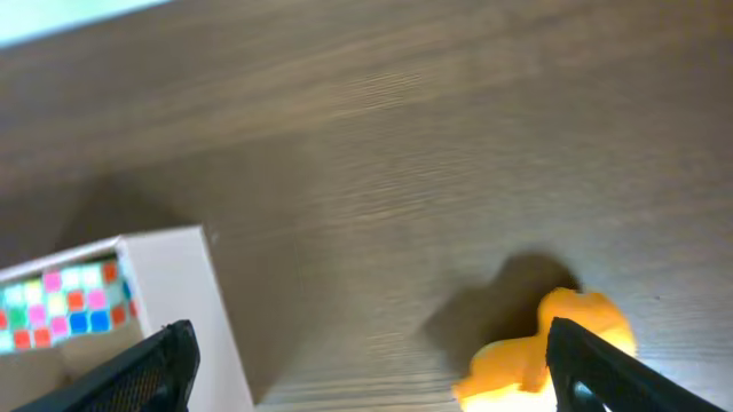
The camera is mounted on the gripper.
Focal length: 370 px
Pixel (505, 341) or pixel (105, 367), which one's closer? pixel (105, 367)
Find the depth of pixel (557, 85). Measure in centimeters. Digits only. 31.9
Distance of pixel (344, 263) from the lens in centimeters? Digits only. 34.3
